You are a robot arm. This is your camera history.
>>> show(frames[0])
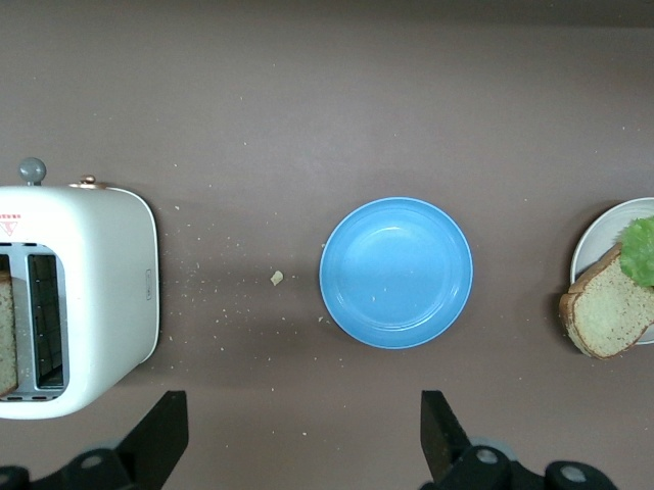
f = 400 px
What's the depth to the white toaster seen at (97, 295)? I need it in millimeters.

approximately 372mm

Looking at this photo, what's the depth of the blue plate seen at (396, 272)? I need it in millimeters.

approximately 525mm

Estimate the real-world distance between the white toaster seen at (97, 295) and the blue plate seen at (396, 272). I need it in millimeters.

approximately 344mm

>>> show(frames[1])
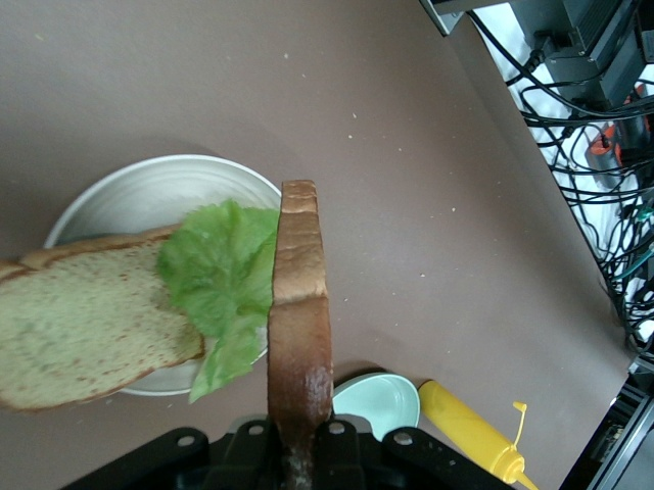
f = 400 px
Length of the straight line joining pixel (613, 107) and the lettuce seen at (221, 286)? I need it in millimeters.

approximately 497mm

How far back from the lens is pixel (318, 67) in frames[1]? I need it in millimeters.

approximately 331mm

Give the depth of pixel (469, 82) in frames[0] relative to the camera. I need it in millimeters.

approximately 507mm

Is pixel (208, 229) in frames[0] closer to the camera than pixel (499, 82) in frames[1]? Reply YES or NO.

NO

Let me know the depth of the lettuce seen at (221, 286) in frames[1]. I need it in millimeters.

approximately 273mm

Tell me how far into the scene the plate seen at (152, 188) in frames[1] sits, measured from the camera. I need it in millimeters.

approximately 281mm

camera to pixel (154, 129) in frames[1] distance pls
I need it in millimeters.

approximately 283mm

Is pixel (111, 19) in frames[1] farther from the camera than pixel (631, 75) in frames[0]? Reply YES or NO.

NO

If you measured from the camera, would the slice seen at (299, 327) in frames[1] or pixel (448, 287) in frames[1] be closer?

the slice seen at (299, 327) in frames[1]

